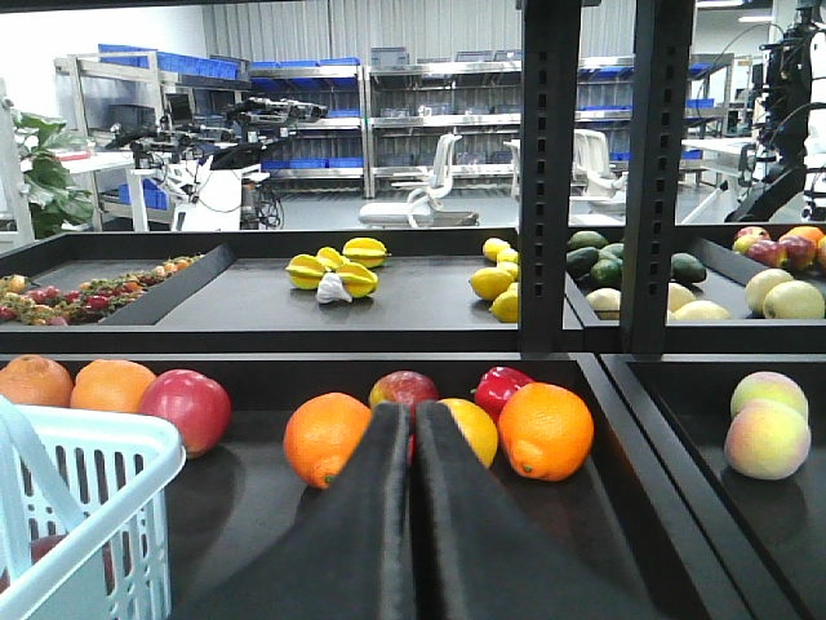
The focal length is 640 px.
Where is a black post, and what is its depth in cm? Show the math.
Position in the image: (647, 261)
Edge pixels: (628, 174), (678, 177)
Size in pixels = sqrt((678 - 628)^2 + (177 - 174)^2) = 50 px
Real size ≈ 5.6 cm
Depth = focal length * real size / size in pixels = 640 * 5.6 / 50 = 71.7 cm
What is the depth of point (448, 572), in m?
0.067
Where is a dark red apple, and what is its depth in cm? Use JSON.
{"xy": [767, 252], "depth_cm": 129.2}
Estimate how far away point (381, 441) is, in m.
0.099
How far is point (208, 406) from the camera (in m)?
0.675
